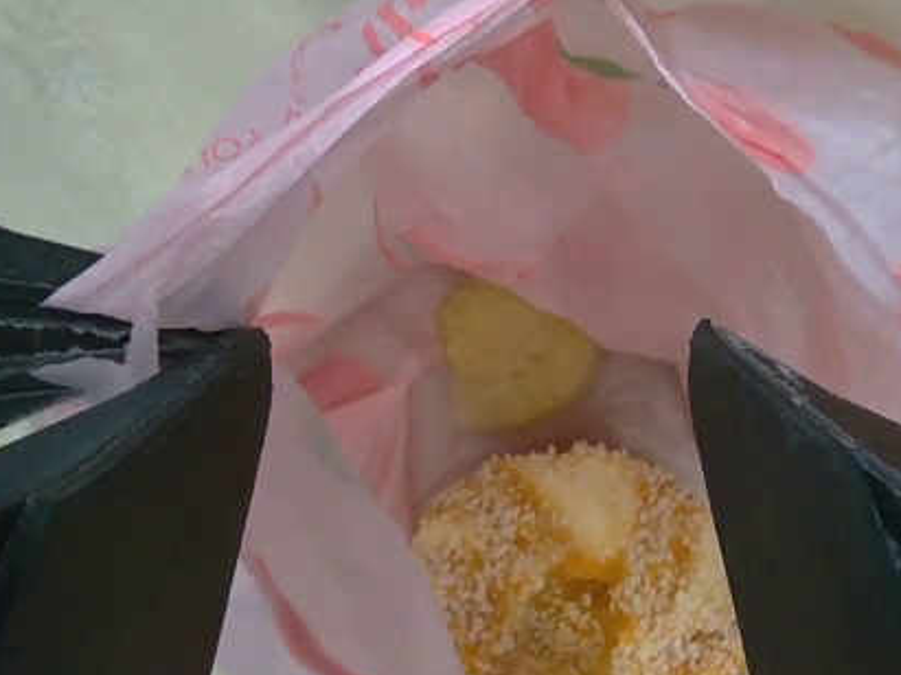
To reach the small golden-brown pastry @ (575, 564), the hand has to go right.
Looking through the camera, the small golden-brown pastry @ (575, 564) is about 263 millimeters away.
